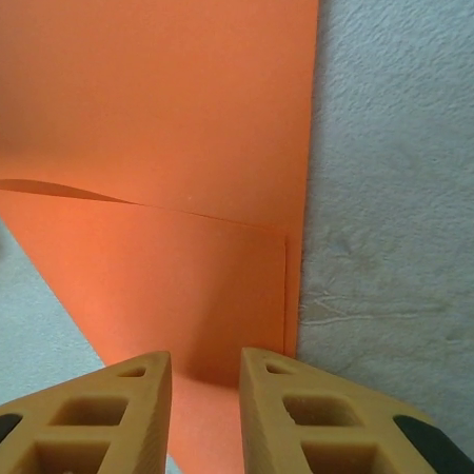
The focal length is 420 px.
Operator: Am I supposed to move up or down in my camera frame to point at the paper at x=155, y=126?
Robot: up
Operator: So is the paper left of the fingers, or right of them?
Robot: left
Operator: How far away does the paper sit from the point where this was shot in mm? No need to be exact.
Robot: about 90 mm
